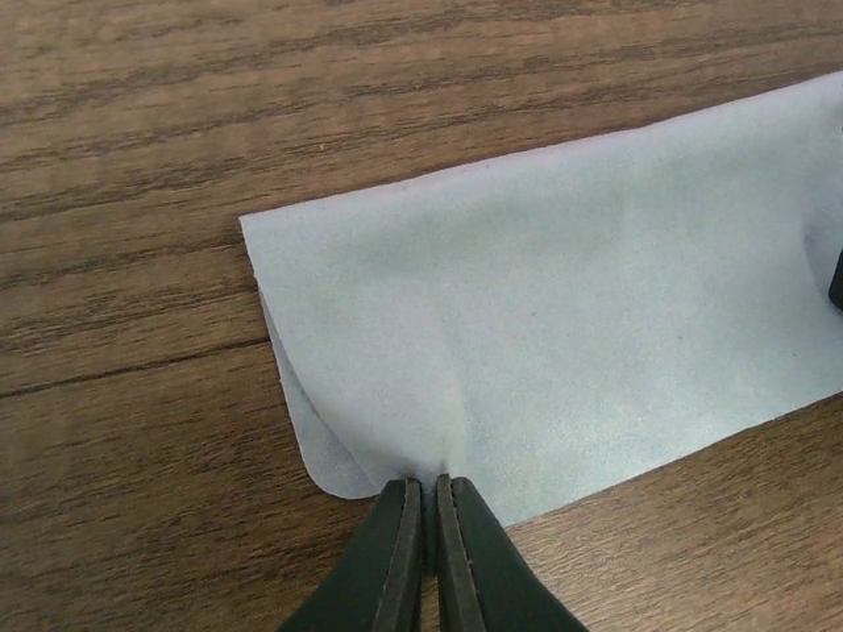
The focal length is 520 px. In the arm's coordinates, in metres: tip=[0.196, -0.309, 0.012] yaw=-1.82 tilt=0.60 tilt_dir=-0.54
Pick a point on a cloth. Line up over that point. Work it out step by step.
Cloth: at (567, 317)
Going straight down, the gripper lands at: (427, 506)
Error right in the image ≈ 0.030 m
Error up in the image ≈ 0.036 m
Image right, in the arm's axes = (cos(yaw), sin(yaw)) = (cos(-1.82), sin(-1.82)) = (-0.247, -0.969)
Image up, in the arm's axes = (-sin(yaw), cos(yaw)) = (0.969, -0.247)
Move = error right × image right + error up × image up = 0.030 × (-0.247, -0.969) + 0.036 × (0.969, -0.247) = (0.027, -0.038) m
Target = tip + move = (0.196, -0.309) + (0.027, -0.038) = (0.223, -0.347) m
Distance to move = √(0.027² + (-0.038)²) = 0.047 m
Already lined up (within 0.02 m)? 0.047 ≥ 0.02, so no
